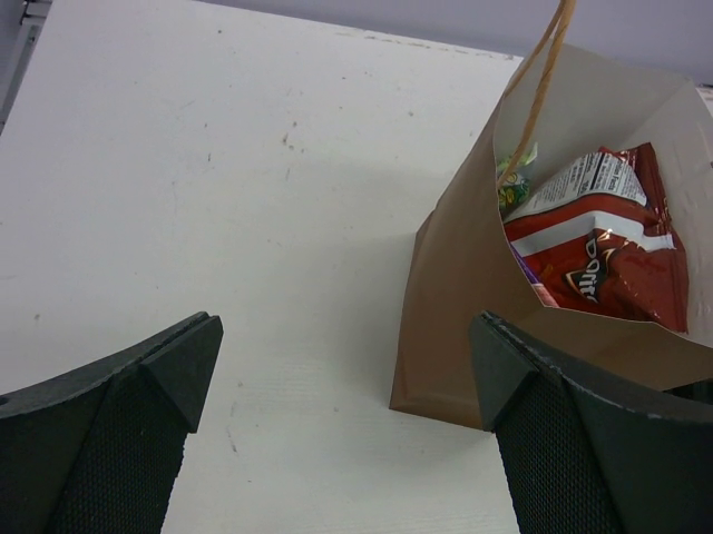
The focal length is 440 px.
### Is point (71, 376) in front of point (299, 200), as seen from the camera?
yes

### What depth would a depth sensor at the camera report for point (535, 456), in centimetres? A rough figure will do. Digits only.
10

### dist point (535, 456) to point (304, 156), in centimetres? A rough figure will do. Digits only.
48

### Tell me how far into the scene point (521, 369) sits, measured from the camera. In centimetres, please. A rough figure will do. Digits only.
11

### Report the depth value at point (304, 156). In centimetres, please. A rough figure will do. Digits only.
53

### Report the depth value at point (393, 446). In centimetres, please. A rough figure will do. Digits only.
41

